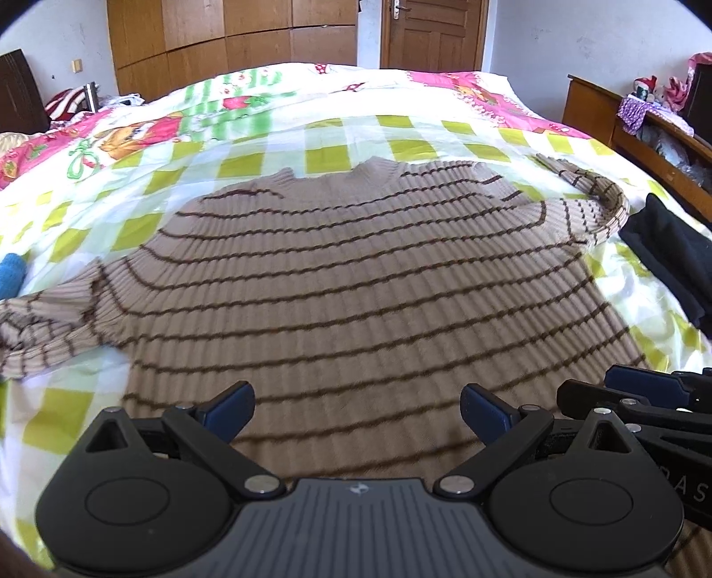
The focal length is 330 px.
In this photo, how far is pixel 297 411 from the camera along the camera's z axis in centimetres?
17.9

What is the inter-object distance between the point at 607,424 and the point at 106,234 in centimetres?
44.0

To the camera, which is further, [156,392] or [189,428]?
[156,392]

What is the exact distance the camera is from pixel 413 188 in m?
0.331

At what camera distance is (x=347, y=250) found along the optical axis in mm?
269

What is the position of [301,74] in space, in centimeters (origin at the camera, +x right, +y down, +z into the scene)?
(-16.9, -70.5, 80.7)

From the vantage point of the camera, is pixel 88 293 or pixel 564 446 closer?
pixel 564 446

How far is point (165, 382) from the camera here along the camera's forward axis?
0.183m

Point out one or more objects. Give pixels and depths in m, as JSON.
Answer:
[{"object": "striped sweater", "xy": [356, 289], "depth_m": 0.243}, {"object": "checked quilt", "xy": [325, 154], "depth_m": 0.399}]

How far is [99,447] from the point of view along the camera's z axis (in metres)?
0.064

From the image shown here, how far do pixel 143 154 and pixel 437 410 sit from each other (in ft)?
1.838

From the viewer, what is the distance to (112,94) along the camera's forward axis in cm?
140.0

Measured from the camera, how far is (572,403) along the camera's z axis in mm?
132

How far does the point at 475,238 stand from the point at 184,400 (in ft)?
0.850

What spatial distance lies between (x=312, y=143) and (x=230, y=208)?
185 millimetres

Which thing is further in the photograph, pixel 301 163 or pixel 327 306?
pixel 301 163

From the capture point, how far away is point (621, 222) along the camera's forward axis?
11.02 inches

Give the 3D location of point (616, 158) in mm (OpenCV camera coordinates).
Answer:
(522, -306, 466)
